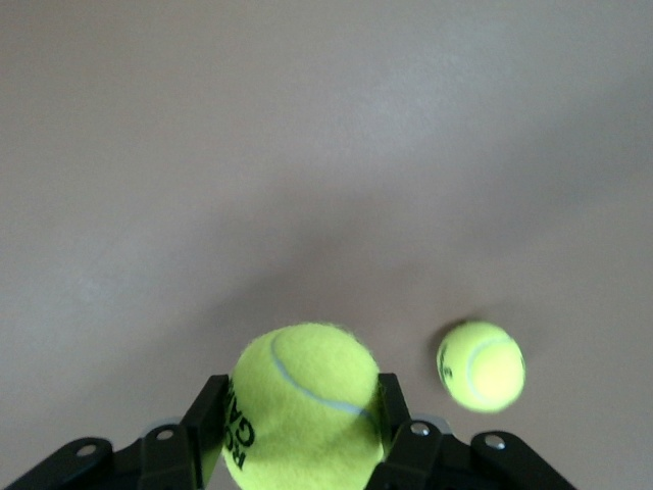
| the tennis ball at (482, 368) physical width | 2.6 inches. |
